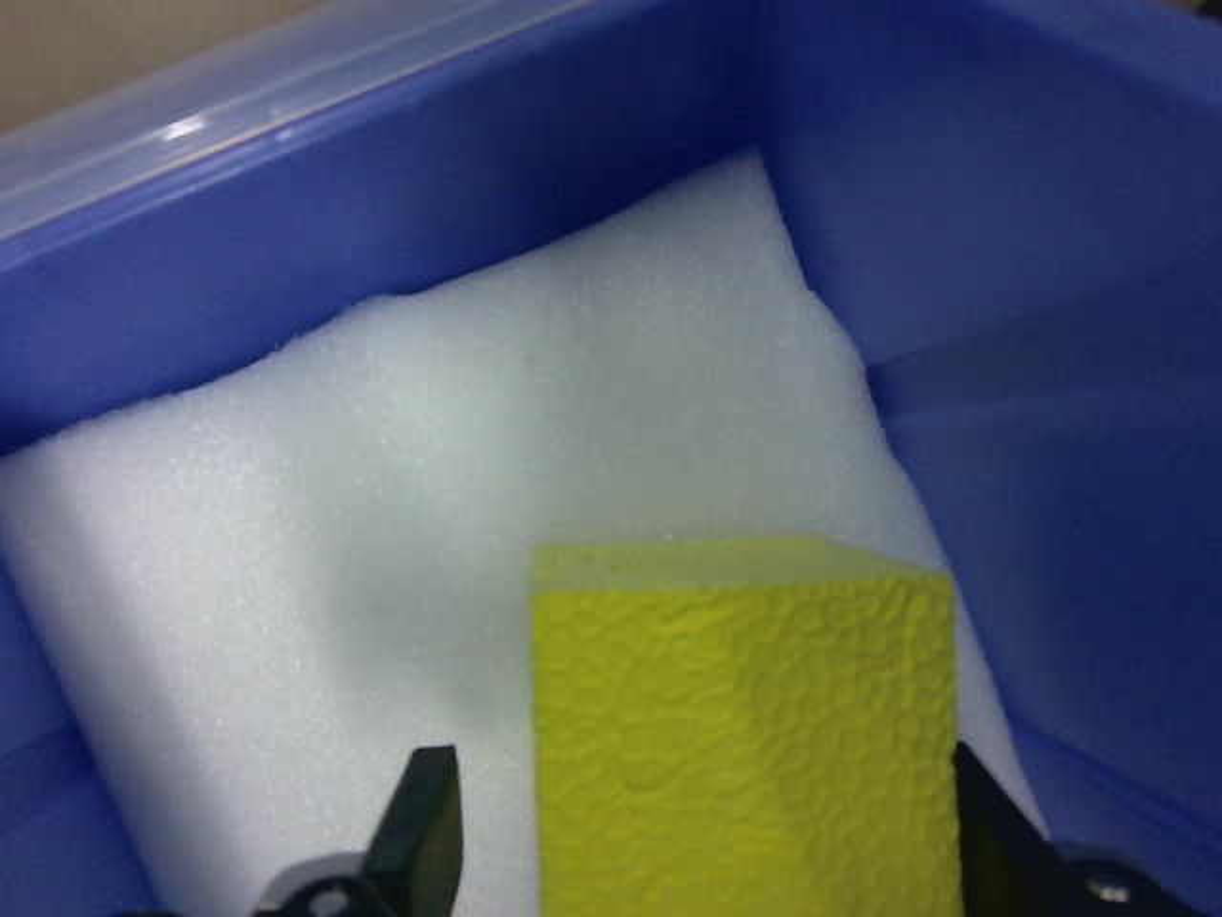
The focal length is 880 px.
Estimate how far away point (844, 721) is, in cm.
12.0
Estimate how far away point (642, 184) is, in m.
0.18
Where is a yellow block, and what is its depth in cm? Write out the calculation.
Location: (747, 746)
Endpoints: (535, 727), (955, 727)
Apparent size = 955 − 535 = 420 px
Physical size ≈ 5.8 cm
Depth = focal length × physical size / apparent size = 880 × 5.8 / 420 = 12.2 cm
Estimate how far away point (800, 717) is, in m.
0.12
